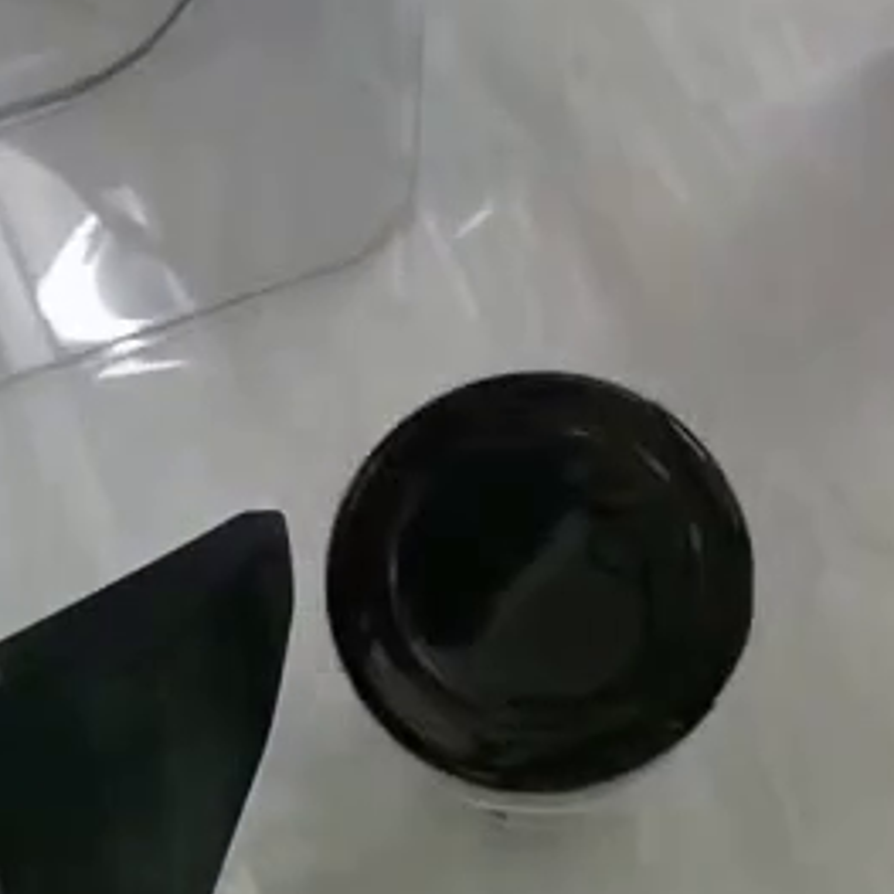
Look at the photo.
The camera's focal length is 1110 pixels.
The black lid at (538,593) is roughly 4.4 cm across.
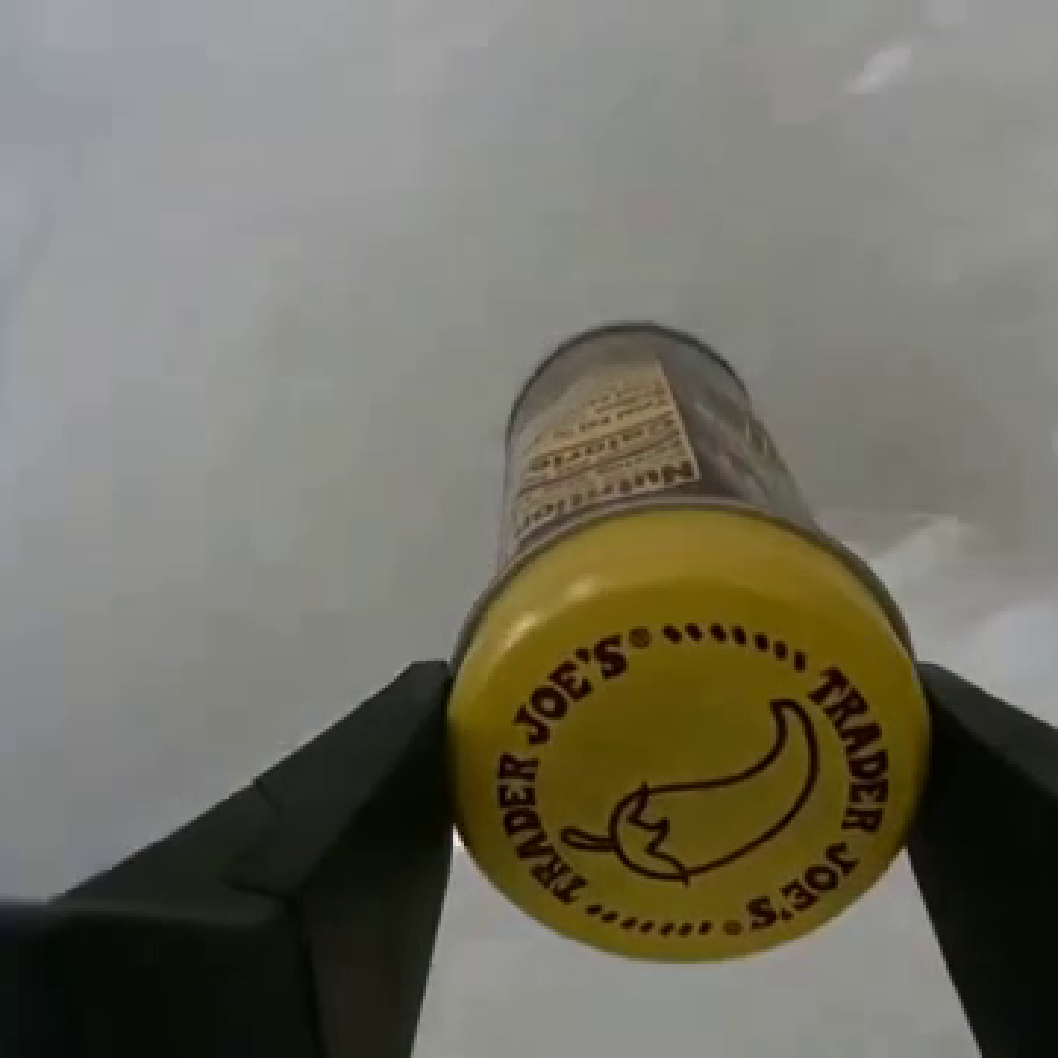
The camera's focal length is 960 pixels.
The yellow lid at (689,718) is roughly 4.5 cm across.
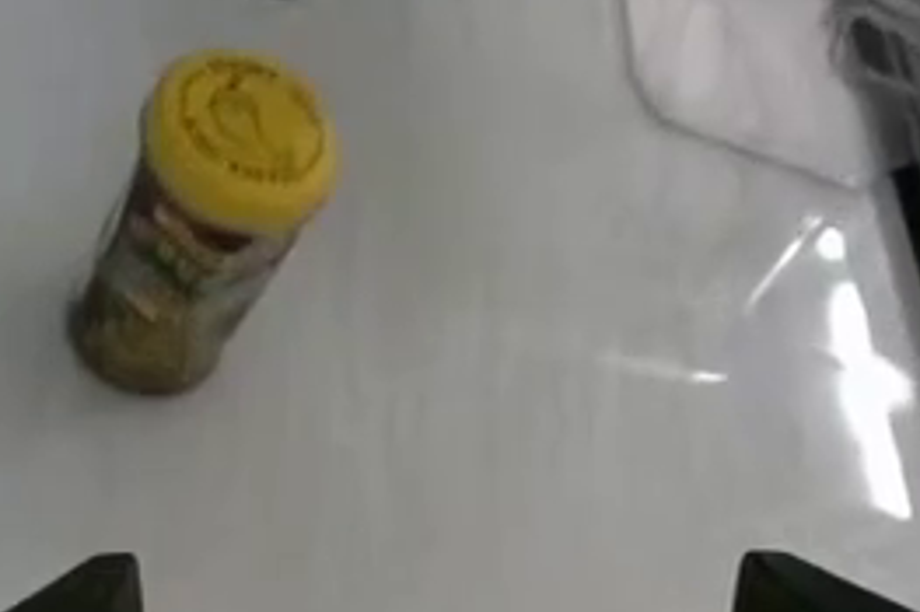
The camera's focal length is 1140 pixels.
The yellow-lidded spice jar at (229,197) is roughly 4.1 cm across.
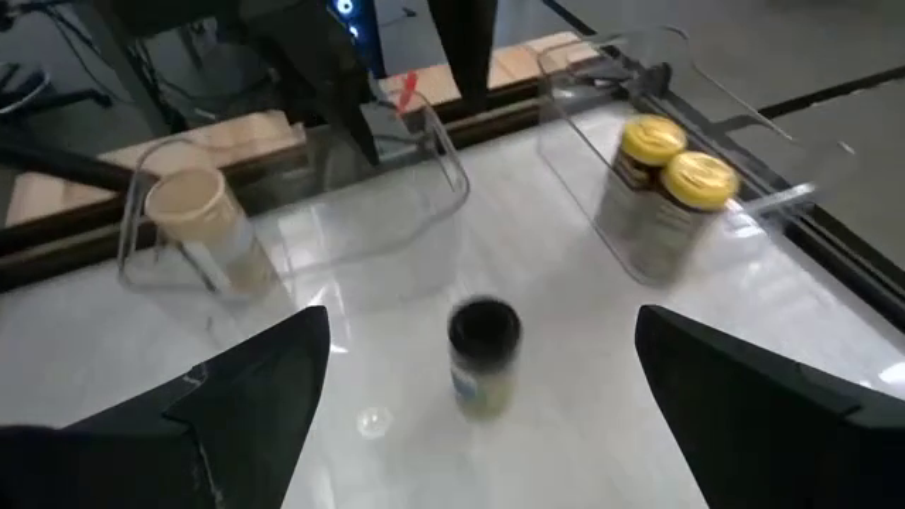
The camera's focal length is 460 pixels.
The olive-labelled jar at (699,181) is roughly 4.5 cm across.
